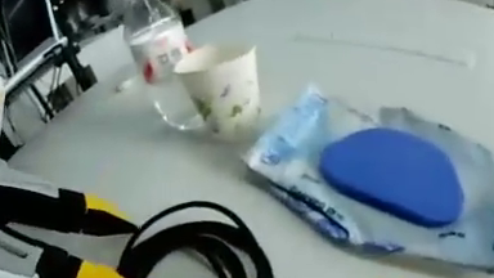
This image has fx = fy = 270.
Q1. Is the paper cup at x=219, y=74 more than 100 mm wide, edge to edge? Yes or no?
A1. no

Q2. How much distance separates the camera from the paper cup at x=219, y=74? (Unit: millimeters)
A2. It's about 202 mm away.

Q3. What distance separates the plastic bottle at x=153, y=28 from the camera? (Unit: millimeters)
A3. Looks like 222 mm.

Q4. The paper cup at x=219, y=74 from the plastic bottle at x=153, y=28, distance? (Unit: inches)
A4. ~3.5 in

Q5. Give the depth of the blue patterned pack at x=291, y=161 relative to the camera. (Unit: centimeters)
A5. 20.3 cm from the camera.

